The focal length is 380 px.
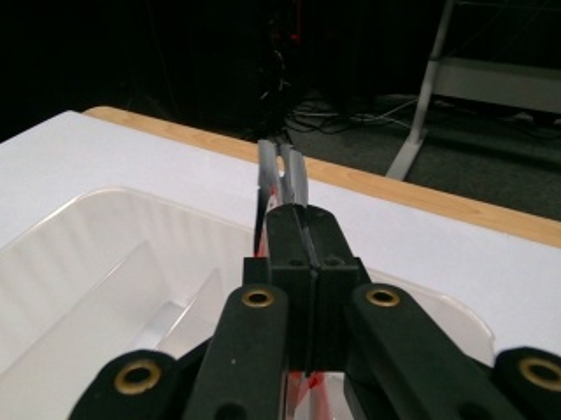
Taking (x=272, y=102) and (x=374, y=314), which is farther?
(x=272, y=102)

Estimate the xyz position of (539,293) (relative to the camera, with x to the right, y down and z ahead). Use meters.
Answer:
(0.193, 0.062, 0.291)

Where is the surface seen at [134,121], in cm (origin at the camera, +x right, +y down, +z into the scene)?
(-20.3, -12.3, 51.8)

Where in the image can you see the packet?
(270, 203)

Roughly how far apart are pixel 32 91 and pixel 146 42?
0.46 metres

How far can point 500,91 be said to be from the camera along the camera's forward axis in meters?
1.48

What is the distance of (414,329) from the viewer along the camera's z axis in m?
0.06

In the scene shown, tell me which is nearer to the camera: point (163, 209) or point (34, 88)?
point (163, 209)

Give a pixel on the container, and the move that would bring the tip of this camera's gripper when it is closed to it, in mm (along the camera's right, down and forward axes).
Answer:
(69, 289), offset (-136, 43, 118)

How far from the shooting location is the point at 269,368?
5.3 centimetres

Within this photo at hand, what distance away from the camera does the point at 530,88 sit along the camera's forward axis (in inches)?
56.58

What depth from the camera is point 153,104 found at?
1.43 m

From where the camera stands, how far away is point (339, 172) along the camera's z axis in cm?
43.5

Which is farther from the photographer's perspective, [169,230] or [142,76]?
[142,76]

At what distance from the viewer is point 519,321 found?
0.27m

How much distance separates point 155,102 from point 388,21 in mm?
1128

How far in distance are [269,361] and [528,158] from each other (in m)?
1.94

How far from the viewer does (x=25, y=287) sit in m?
0.21

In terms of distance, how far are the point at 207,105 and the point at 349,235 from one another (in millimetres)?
1501
